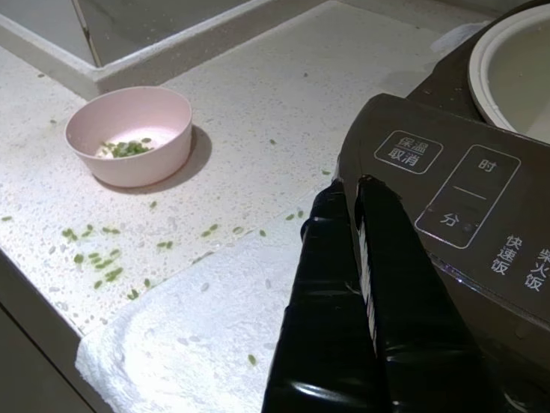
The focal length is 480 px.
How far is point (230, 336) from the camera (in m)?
0.339
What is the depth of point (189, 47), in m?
0.594
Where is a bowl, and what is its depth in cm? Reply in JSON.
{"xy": [129, 136], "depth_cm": 50.7}
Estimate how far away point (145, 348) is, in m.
0.334
